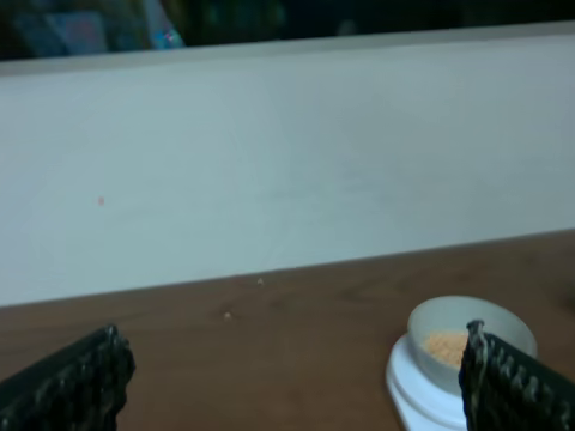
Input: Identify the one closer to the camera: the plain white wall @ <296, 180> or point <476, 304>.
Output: point <476, 304>
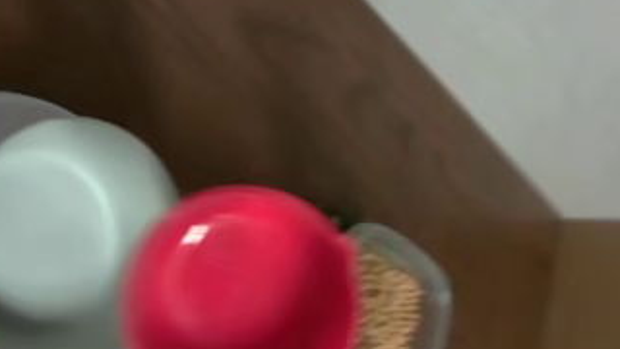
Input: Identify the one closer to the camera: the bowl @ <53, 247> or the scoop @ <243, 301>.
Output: the scoop
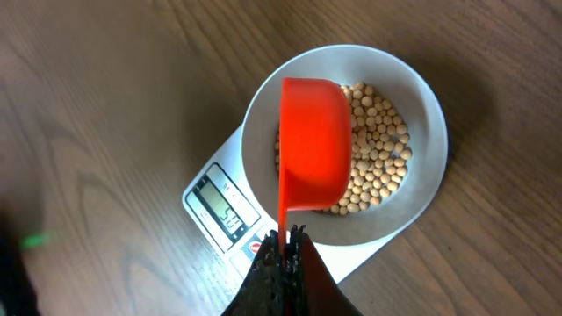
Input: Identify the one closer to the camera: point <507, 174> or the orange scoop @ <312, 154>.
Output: the orange scoop @ <312, 154>
